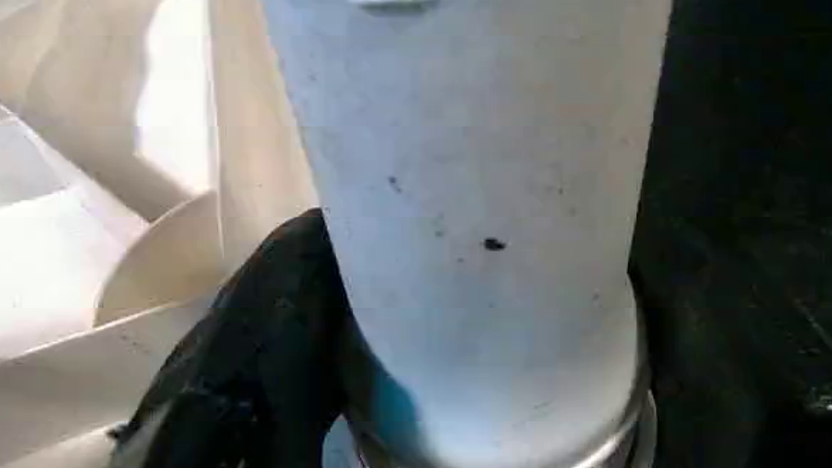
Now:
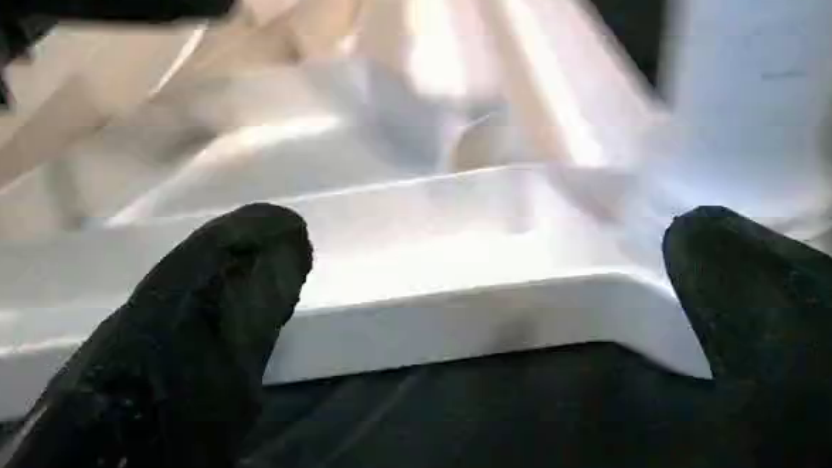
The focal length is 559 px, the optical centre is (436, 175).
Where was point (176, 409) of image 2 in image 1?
on the gripper
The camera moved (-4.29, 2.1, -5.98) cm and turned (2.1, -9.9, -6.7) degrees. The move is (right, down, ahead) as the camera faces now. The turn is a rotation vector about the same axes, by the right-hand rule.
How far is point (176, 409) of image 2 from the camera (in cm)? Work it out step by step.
In image 1: it moves with the camera, so can't triangulate
Depth: about 6.1 cm
